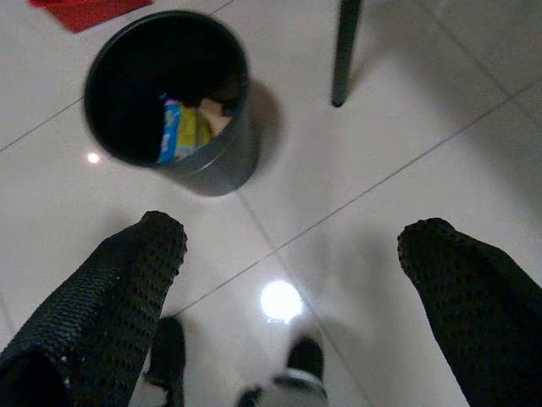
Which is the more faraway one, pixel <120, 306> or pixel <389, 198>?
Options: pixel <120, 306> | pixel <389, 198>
pixel <389, 198>
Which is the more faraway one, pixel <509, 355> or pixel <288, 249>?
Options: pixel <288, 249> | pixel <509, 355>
pixel <288, 249>
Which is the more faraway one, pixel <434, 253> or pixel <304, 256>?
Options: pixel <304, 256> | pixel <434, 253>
pixel <304, 256>
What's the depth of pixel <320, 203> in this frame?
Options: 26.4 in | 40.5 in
26.4 in
